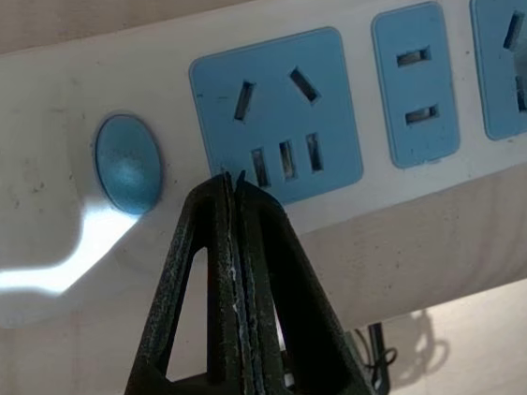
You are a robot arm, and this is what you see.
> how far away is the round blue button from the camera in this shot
Depth: 119 mm.
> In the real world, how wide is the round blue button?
The round blue button: about 13 mm.
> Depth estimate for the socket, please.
136 mm, roughly.
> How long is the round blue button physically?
Maybe 20 mm.
